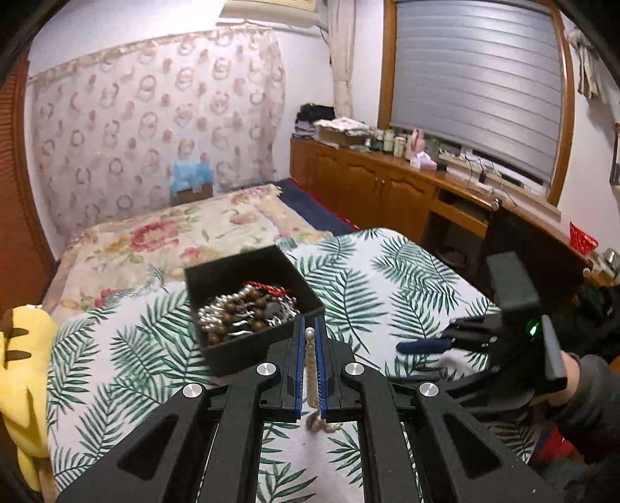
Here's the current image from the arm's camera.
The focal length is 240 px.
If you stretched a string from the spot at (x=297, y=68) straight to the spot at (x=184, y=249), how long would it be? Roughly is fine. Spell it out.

one hundred ninety-nine centimetres

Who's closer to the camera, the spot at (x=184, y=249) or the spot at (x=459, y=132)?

the spot at (x=184, y=249)

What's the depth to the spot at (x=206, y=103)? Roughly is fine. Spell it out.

one hundred forty-nine centimetres

